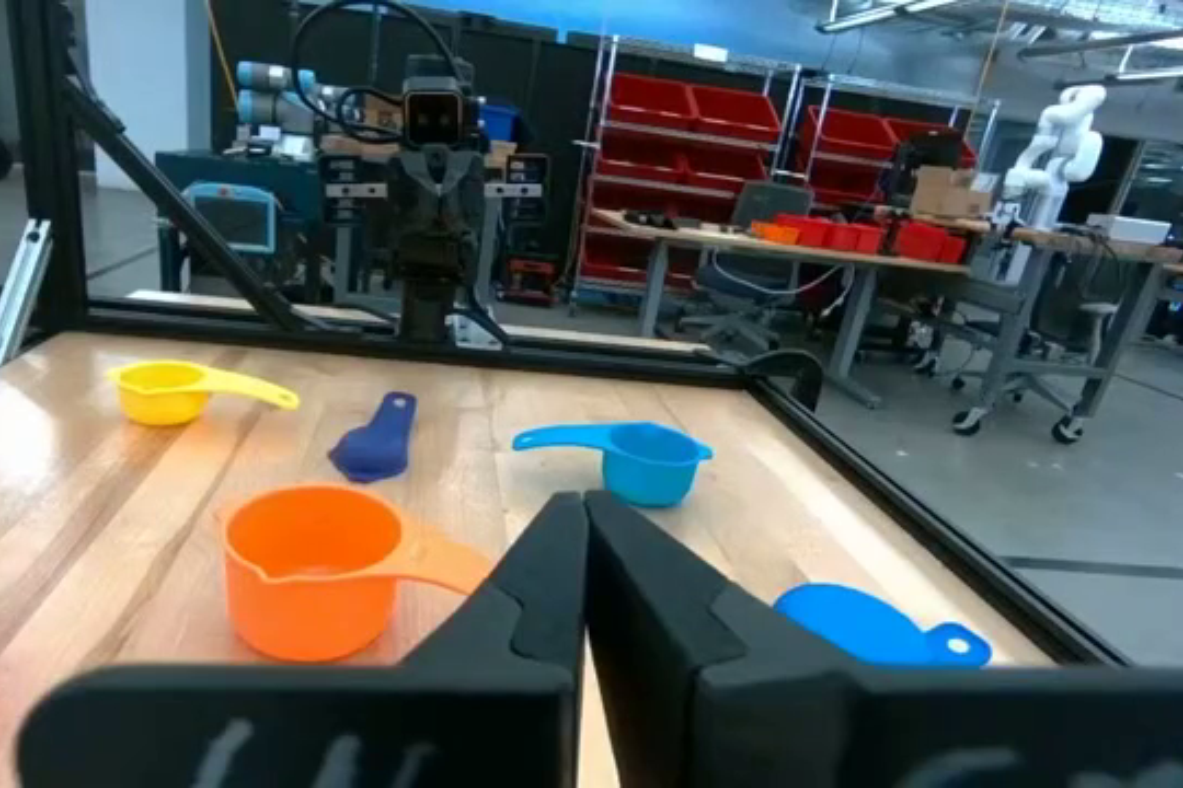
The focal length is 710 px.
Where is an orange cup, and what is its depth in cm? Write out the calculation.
Pixel: (323, 546)
Opposite edges: (355, 491), (355, 651)
Apparent size = 651 - 491 = 160 px
Real size ≈ 7.8 cm
Distance = focal length * real size / apparent size = 710 * 7.8 / 160 = 34.6 cm
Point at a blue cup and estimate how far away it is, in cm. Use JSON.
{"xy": [653, 456], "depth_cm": 52.2}
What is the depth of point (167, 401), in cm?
51.5
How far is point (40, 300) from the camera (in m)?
0.671
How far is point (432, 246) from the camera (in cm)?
68.7
